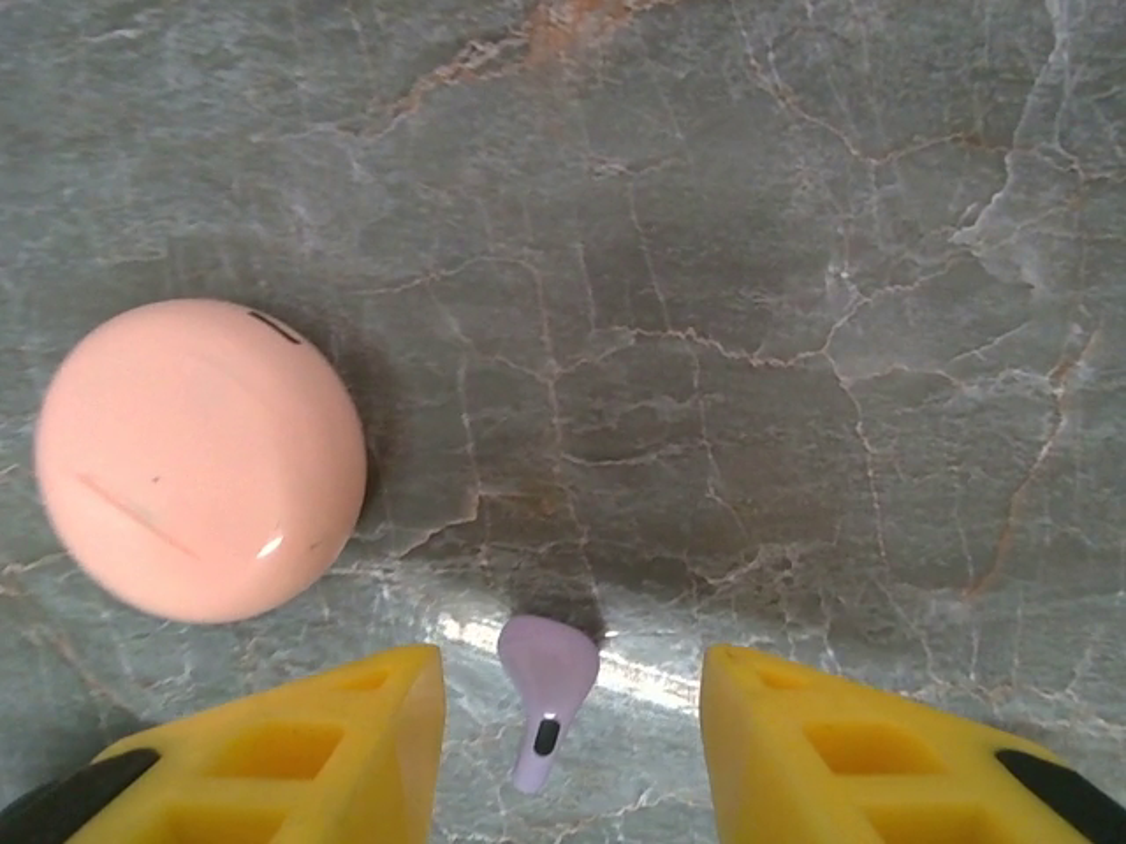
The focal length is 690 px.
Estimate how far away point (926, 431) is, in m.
0.099
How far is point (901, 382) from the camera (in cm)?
9.8
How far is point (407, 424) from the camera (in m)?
0.111
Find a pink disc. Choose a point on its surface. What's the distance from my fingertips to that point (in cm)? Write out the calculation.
Where the fingertips would meet: at (572, 674), depth ~ 9.3 cm
Pink disc: at (201, 458), depth ~ 9.7 cm
Forward = object depth - fingertip depth = 9.7 - 9.3 = 0.4 cm
Right of the fingertips ~ -5.2 cm
Down from the fingertips ~ -2.9 cm
Straight-line distance = sqrt(forward**2 + right**2 + down**2) = sqrt(0.4**2 + (-5.2)**2 + (-2.9)**2) = 6.0 cm
